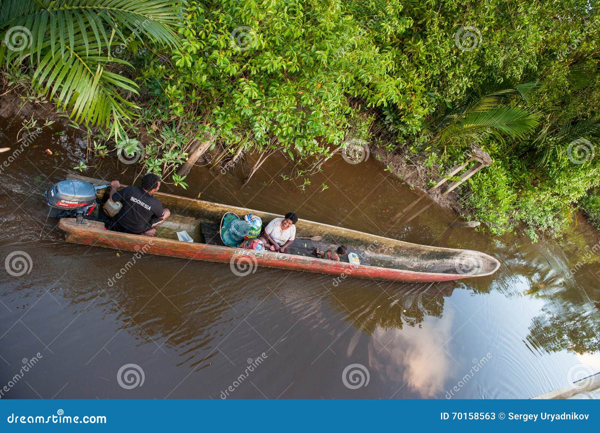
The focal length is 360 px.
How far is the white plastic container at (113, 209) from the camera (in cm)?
424.6
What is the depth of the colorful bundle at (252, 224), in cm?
508.6
